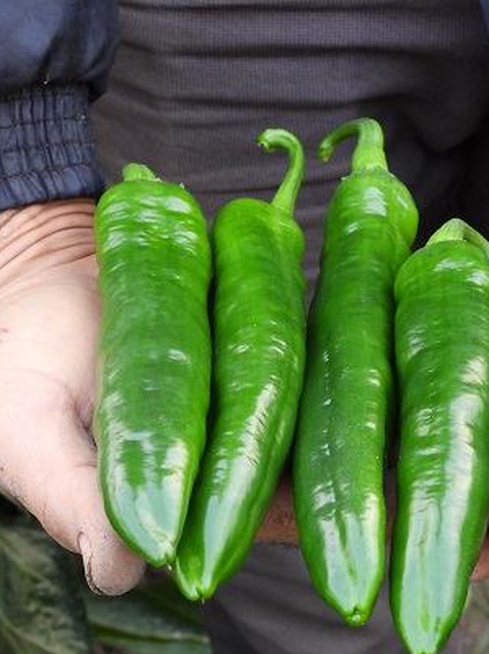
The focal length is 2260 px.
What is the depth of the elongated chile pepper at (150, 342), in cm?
78.5
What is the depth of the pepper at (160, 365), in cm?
78.5
